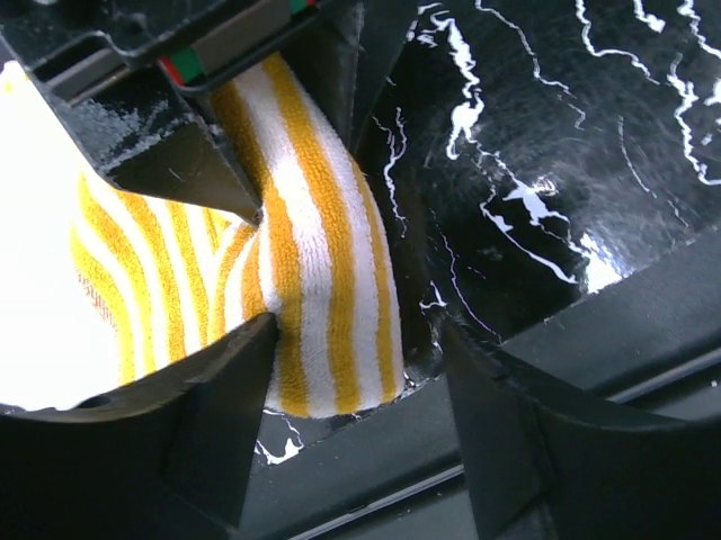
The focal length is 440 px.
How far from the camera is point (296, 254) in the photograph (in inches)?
5.21

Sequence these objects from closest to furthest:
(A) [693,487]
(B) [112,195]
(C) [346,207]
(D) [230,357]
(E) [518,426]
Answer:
(A) [693,487] < (E) [518,426] < (D) [230,357] < (C) [346,207] < (B) [112,195]

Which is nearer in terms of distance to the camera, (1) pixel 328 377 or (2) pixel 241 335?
(2) pixel 241 335

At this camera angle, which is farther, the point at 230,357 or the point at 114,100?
the point at 230,357

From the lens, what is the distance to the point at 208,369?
0.096m

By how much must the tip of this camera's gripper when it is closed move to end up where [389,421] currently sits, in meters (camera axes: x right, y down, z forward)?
(0.013, 0.043, 0.037)

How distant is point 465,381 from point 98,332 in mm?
176

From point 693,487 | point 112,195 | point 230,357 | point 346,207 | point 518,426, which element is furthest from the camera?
point 112,195

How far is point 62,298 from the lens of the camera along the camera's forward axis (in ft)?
0.697

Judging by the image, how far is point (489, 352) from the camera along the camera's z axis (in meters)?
0.111

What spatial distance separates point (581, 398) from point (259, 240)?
99mm

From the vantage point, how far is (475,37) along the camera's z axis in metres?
0.157

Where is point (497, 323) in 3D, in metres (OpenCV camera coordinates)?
(0.051, 0.019, 0.166)

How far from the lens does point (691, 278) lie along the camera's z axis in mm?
144

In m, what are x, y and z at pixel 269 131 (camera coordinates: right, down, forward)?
(-0.027, -0.042, 0.128)

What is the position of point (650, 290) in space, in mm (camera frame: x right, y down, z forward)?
(98, 6, 148)

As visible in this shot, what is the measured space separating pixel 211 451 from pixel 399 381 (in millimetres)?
80

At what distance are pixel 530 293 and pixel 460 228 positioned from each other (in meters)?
0.035

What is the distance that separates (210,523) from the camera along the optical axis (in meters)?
0.091

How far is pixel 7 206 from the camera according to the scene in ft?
0.718

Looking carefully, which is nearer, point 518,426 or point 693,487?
point 693,487

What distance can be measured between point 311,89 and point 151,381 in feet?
0.296

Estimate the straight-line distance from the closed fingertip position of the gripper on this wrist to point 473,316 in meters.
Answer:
0.049

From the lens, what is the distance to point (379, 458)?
0.191m

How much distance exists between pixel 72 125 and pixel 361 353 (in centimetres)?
10.1

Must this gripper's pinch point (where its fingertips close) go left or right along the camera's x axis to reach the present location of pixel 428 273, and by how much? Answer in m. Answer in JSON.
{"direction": "right", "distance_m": 0.028}

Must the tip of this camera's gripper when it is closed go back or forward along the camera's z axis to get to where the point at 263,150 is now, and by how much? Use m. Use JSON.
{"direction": "back", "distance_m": 0.021}
